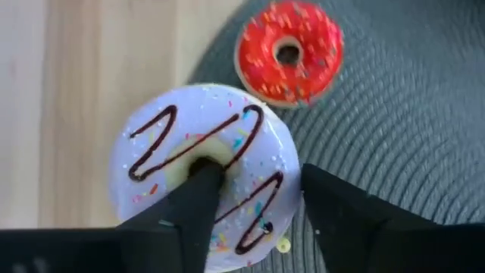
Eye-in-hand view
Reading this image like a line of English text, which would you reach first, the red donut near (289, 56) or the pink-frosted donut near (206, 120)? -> the pink-frosted donut
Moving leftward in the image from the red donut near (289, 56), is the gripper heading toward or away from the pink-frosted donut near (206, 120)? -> toward
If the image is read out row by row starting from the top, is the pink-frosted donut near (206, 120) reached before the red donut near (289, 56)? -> no
